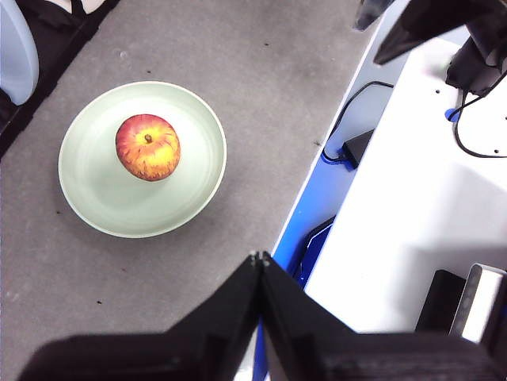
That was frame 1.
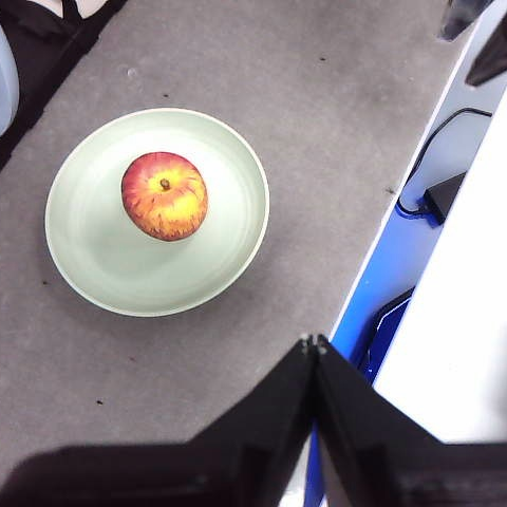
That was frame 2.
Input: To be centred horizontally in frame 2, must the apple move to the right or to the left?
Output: right
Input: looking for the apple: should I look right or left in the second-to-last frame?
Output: left
